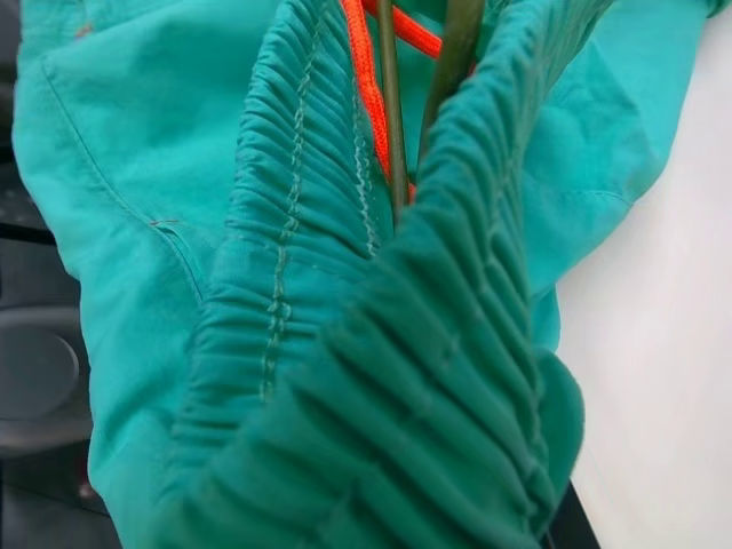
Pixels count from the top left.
I want to know how far the surface at (68, 71) is from the camera. I need it in inches. Format: JSON -> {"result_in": 4.8}
Camera-to-surface at (154, 511) range? I need it in inches. Format: JSON -> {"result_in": 2.6}
Which one is closer to the lens, the surface at (708, 307) or the surface at (341, 523), in this image? Format: JSON -> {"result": "surface at (341, 523)"}
Distance, the surface at (341, 523) to the surface at (512, 384)? I need it in inches. Format: JSON -> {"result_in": 1.2}
Camera distance of the surface at (635, 316)? I need it in inches. Format: JSON -> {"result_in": 6.9}
From where this photo was taken, how far away is the surface at (295, 247)? I need it in inches. Format: JSON -> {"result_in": 3.1}
What's the distance between the surface at (708, 307) and the surface at (635, 316)? I need it in inches. Format: JSON -> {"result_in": 1.3}
